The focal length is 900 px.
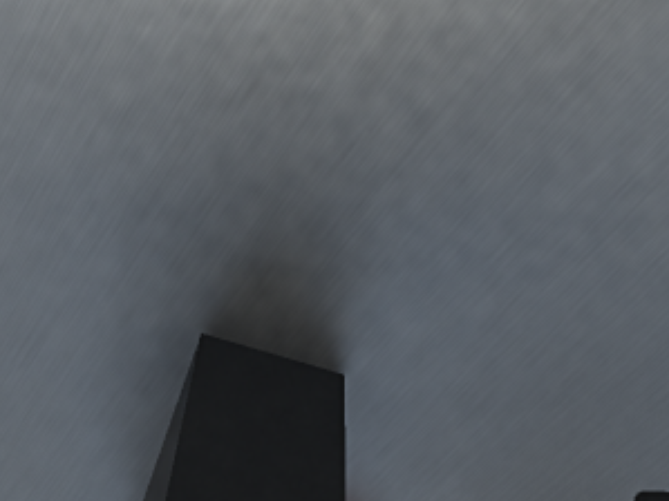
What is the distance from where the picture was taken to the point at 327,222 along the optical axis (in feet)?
0.63

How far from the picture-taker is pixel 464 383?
0.22m

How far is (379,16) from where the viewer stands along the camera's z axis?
0.17m

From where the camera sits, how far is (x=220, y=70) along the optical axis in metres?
0.18

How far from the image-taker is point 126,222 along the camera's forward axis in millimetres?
193

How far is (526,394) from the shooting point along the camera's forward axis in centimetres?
21.7

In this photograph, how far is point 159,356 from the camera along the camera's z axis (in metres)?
0.21
